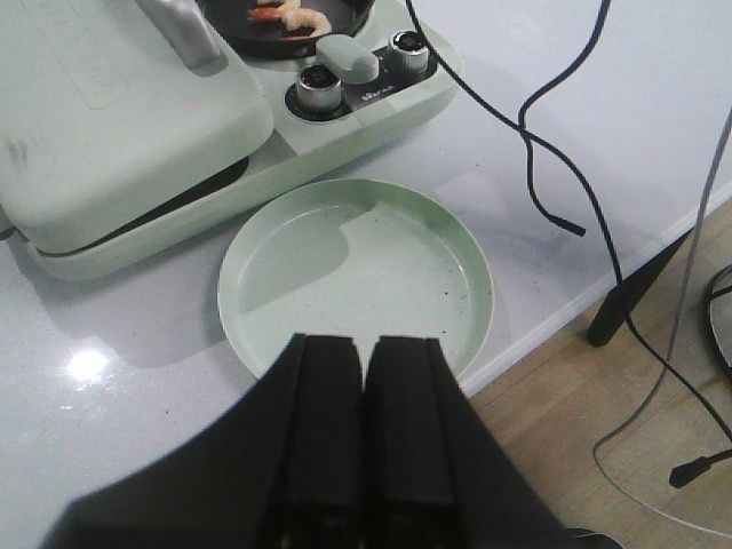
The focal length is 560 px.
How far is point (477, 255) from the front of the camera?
40.0cm

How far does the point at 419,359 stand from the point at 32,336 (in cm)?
34.7

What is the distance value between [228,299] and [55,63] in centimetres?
18.3

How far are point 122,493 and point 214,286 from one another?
0.336 metres

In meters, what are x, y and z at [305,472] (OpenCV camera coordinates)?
(-0.008, 0.030, 0.076)

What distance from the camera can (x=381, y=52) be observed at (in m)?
0.456

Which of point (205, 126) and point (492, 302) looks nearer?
point (205, 126)

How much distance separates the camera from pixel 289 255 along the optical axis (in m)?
0.405

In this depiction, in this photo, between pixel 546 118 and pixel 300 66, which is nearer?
pixel 300 66

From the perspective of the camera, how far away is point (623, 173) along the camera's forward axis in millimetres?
482

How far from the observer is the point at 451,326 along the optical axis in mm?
381

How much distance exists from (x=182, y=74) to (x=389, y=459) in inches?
12.74

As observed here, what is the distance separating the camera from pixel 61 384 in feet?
1.143

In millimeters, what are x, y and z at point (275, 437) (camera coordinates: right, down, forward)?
(-13, 26, 79)

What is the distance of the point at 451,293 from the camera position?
39.6cm

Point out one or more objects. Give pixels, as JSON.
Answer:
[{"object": "shrimp", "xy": [288, 15]}]

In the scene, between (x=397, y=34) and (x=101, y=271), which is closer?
(x=101, y=271)

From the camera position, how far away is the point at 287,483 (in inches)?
2.91
